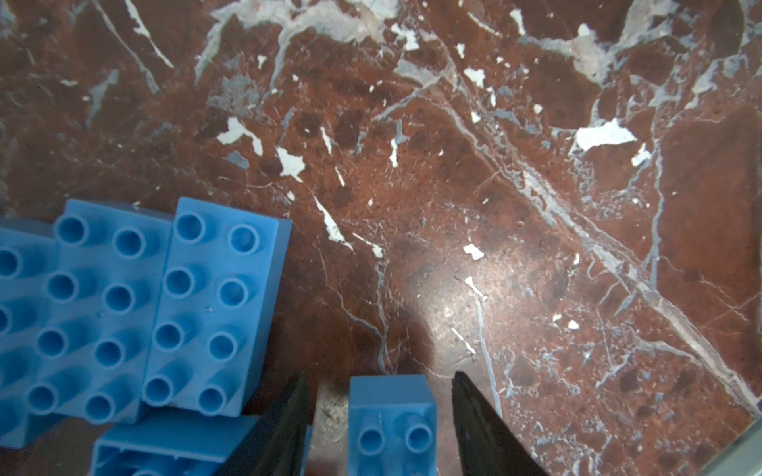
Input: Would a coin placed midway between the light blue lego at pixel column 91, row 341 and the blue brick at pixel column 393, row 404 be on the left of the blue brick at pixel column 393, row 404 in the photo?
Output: yes
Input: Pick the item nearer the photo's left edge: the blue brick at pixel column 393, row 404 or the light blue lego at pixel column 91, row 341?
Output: the light blue lego
